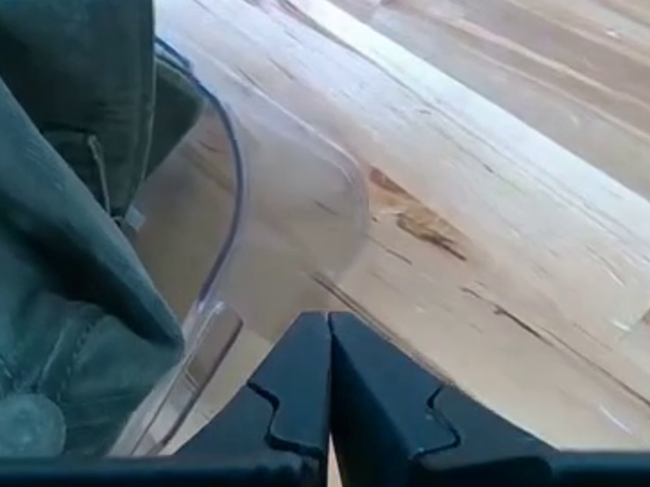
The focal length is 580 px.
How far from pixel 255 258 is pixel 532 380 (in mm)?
126

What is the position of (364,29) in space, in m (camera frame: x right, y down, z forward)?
(0.016, -0.089, 0.241)

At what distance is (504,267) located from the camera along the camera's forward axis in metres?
0.217

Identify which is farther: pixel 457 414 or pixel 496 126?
pixel 496 126

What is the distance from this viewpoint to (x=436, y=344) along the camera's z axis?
22.9 centimetres

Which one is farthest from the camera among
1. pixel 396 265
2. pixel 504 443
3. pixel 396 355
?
pixel 396 265

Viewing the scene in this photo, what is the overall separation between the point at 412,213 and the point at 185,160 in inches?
4.74

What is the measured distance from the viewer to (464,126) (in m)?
0.223

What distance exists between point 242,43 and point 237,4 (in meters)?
0.019

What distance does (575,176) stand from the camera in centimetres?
20.6

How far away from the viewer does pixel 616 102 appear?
20.0 cm

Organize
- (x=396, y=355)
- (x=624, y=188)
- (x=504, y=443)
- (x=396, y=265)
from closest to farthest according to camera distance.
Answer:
(x=504, y=443), (x=396, y=355), (x=624, y=188), (x=396, y=265)

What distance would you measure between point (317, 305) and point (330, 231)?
0.106 ft

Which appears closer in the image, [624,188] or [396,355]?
[396,355]

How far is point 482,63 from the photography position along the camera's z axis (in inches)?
8.64

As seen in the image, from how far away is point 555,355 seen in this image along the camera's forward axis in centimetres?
20.9

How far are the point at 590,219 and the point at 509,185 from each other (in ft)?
0.095

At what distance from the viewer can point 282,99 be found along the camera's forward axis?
0.259 meters

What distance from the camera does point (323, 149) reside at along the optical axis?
25.0cm

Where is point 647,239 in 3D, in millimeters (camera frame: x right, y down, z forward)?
(104, -2, 196)

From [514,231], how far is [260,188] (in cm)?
11.2

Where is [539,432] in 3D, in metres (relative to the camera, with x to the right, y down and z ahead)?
(0.075, 0.067, 0.212)
